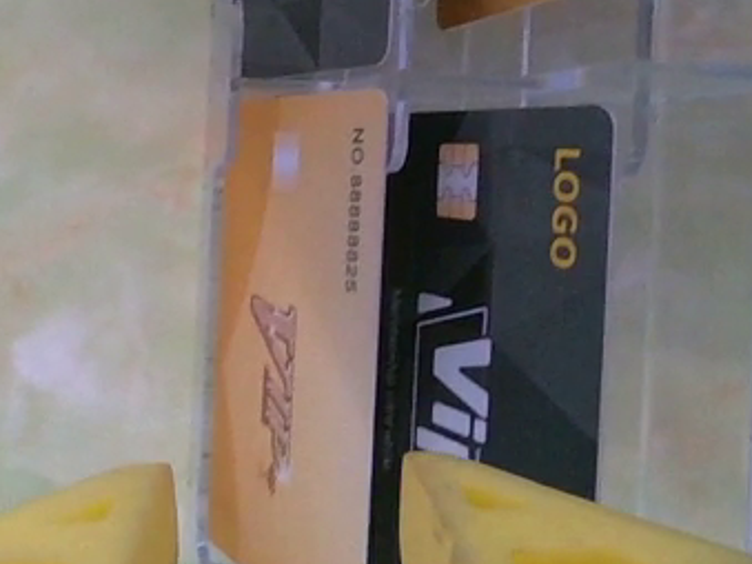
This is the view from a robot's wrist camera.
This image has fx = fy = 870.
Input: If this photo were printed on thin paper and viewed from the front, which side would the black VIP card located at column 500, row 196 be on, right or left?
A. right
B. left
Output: A
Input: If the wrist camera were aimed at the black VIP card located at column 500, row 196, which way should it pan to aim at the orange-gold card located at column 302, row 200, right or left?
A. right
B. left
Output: B
